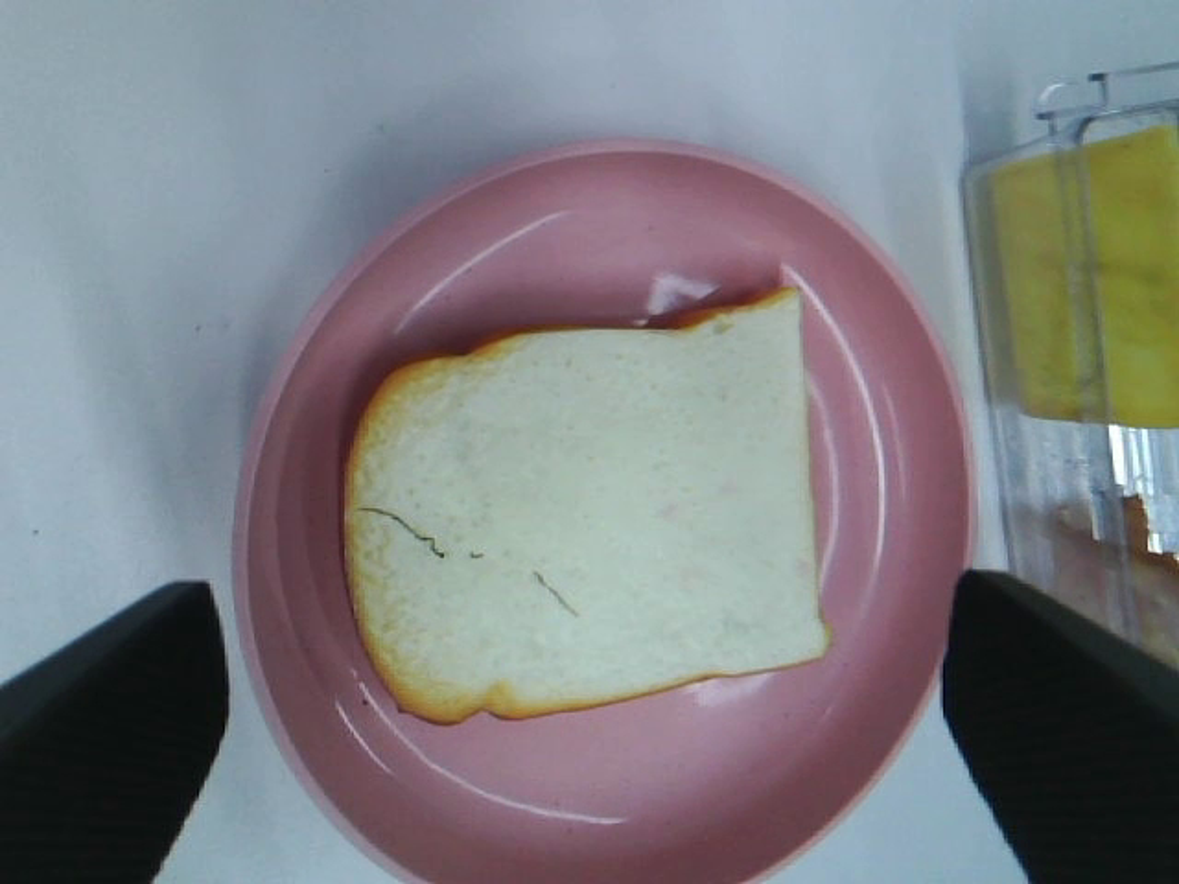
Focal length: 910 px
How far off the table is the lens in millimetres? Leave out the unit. 250
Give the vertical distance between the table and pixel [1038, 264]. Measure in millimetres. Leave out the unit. 32
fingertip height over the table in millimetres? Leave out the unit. 138
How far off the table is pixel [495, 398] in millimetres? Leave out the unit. 25
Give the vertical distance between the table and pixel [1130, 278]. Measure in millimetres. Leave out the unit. 61
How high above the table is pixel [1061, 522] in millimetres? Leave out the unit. 25
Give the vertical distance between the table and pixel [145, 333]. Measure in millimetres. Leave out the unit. 0
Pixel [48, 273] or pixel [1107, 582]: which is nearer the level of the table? pixel [48, 273]
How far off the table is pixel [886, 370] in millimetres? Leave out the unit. 20
